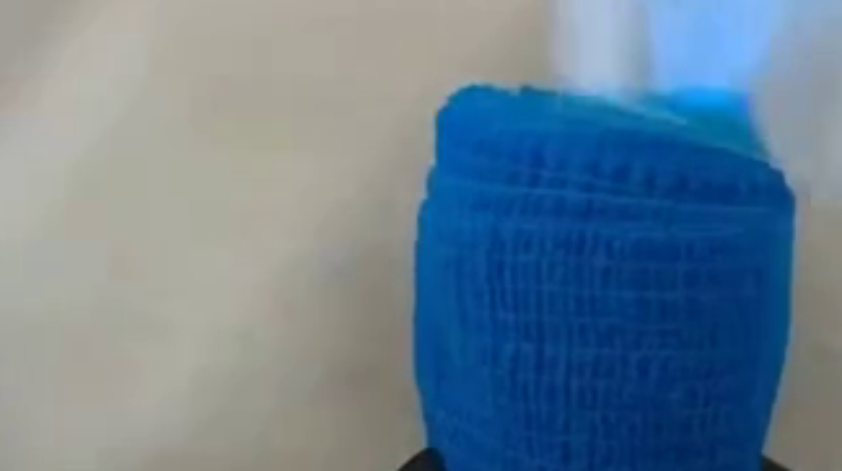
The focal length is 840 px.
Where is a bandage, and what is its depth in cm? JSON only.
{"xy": [604, 412], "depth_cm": 8.2}
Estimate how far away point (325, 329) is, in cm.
13.1
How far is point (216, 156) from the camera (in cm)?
12.8
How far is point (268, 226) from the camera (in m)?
0.129
